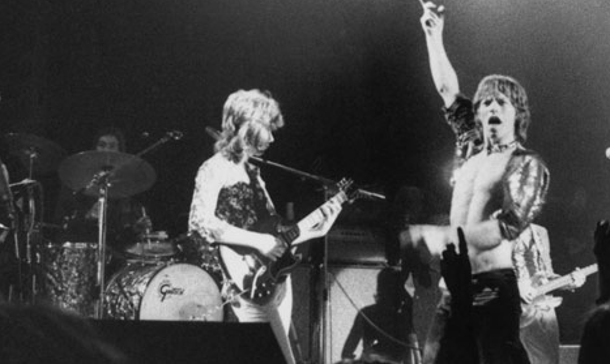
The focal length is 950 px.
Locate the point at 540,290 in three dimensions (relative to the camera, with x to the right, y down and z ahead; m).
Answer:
(1.81, 0.83, 7.38)

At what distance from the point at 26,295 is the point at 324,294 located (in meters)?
2.81

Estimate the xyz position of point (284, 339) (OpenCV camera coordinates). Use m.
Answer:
(-0.13, 0.99, 5.98)

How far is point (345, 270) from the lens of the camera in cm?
893

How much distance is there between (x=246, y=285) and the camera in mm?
6353

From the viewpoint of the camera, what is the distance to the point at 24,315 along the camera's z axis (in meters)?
2.50

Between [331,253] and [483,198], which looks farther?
[331,253]

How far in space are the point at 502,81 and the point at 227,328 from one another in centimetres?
260

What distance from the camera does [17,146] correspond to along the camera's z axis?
8.18 metres

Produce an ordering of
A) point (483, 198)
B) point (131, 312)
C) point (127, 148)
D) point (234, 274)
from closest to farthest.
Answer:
point (483, 198), point (234, 274), point (131, 312), point (127, 148)

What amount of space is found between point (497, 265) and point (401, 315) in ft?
14.4

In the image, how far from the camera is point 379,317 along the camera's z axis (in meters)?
8.92

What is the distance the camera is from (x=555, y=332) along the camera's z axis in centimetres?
702

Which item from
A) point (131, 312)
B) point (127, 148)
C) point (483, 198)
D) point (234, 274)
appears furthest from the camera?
point (127, 148)

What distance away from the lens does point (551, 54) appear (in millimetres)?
10173

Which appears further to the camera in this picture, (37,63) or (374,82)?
(374,82)

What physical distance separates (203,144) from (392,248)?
2.57m

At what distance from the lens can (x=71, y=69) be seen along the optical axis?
32.2ft

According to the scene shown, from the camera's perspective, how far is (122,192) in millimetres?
8661

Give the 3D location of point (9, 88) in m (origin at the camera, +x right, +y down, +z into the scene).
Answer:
(-2.71, -0.86, 8.69)

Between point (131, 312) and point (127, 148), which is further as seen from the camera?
point (127, 148)

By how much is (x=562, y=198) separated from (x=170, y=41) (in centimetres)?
452

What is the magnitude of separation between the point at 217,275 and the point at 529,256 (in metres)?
2.67
